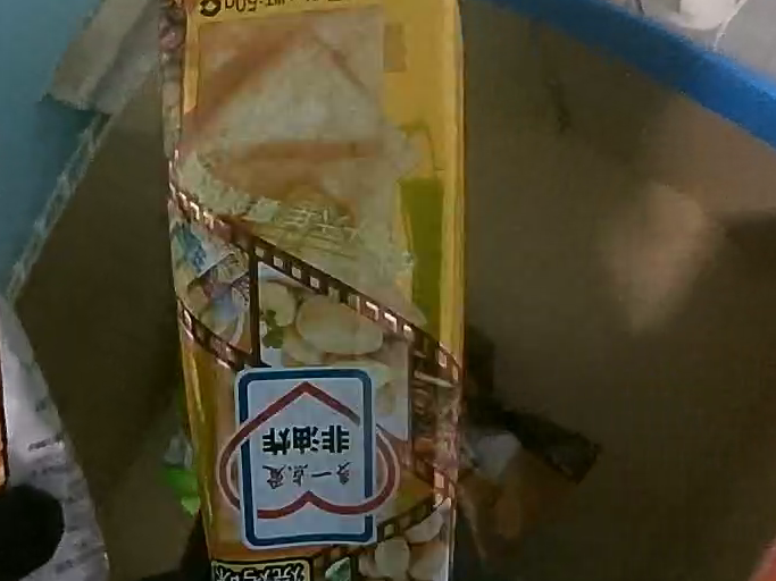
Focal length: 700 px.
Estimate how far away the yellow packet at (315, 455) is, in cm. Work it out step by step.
Actual size: about 3.4 cm
Opposite edges: (197, 462), (457, 448)
Size in pixels = sqrt((457 - 197)^2 + (462 - 448)^2) = 260 px
Distance = focal length * actual size / size in pixels = 700 * 3.4 / 260 = 9.2 cm
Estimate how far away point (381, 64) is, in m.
0.083
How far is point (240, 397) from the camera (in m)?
0.089
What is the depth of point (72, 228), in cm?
23.1
